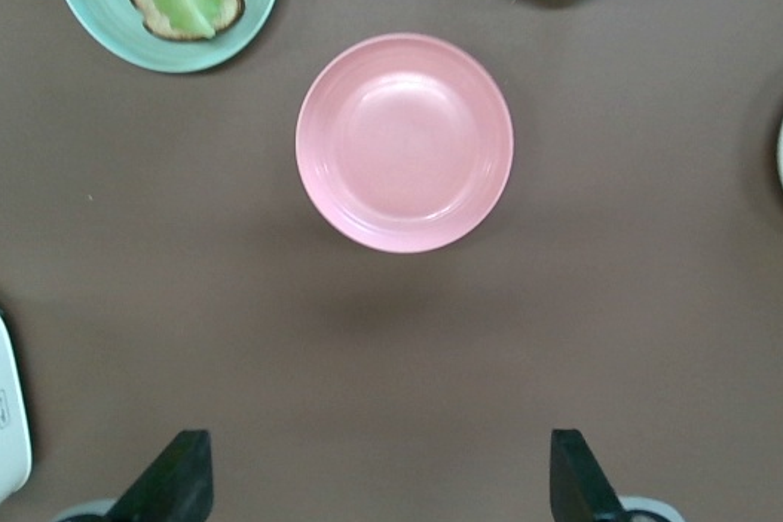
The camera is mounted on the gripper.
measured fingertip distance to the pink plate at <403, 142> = 407 mm
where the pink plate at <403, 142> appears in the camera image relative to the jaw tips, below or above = above
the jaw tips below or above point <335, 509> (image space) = above
